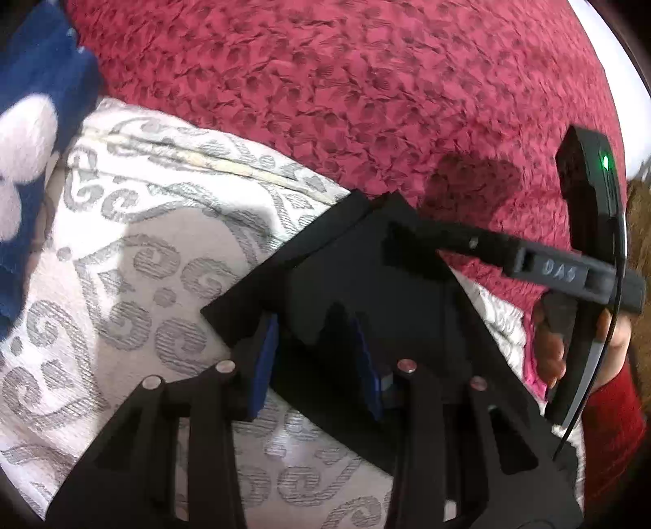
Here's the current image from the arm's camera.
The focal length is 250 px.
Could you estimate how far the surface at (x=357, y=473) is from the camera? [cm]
10.3 centimeters

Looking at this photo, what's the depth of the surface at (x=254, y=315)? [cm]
11.5 centimeters

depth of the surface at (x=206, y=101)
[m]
0.147 meters

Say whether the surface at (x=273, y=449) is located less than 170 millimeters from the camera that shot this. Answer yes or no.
yes

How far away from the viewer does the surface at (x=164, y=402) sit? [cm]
6.4 centimeters

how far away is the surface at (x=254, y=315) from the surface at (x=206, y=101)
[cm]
15.9 centimeters

